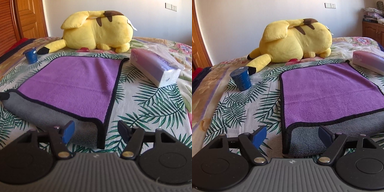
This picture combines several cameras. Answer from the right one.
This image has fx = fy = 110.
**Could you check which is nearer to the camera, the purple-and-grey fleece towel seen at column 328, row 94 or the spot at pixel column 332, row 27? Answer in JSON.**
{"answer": "purple-and-grey fleece towel seen at column 328, row 94"}

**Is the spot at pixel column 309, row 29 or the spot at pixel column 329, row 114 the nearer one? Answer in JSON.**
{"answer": "spot at pixel column 329, row 114"}

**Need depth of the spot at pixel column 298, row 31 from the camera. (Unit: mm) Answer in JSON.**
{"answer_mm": 475}

